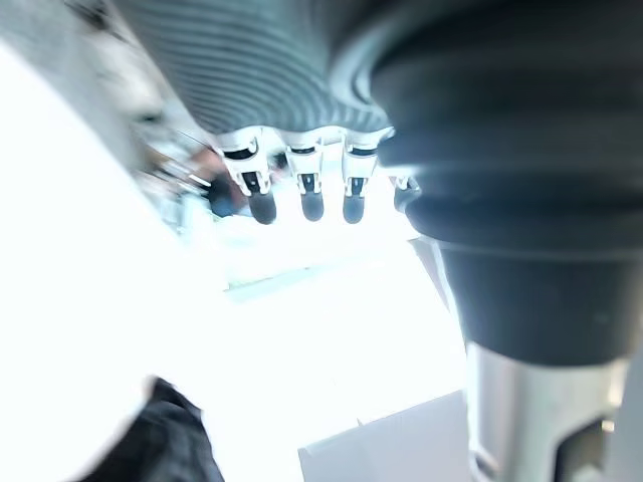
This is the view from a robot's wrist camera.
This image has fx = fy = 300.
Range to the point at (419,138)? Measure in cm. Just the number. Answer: 5.8
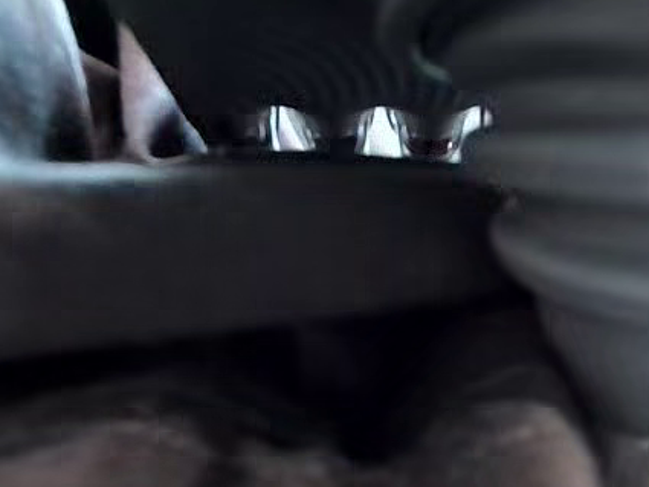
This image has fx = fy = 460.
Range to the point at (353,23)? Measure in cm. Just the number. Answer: 7.2
